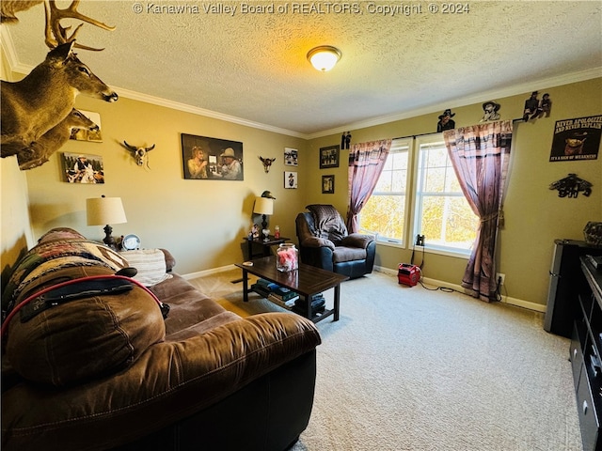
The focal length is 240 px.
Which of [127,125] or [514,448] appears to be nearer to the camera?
[514,448]

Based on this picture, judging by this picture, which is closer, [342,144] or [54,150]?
[54,150]

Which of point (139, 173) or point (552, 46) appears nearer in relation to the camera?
point (552, 46)

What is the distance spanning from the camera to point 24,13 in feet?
5.28

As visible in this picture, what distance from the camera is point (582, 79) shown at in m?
2.30

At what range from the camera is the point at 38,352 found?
0.58 meters

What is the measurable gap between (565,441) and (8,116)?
9.63 feet

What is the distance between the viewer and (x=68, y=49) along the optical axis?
1.06m

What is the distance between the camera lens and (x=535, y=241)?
263 cm

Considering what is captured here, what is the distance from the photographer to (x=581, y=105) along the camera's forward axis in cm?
233

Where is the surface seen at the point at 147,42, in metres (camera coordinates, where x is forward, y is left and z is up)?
(1.91, 1.21, 1.43)

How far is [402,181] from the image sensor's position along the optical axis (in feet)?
12.1

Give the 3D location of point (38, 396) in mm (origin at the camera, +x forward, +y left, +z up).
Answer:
(576, 620, -405)

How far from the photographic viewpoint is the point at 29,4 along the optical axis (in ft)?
2.75

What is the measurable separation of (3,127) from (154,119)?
2.50 metres

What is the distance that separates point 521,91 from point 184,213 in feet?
14.1

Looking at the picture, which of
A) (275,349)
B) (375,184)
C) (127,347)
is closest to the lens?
(127,347)

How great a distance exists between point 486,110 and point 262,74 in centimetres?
257

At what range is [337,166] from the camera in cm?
445

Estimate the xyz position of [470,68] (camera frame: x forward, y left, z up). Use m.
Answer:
(2.25, -1.57, 1.45)

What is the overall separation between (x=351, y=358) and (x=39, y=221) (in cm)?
329

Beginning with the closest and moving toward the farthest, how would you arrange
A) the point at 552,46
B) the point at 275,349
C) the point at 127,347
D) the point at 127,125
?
the point at 127,347, the point at 275,349, the point at 552,46, the point at 127,125

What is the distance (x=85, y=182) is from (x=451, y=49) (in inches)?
150
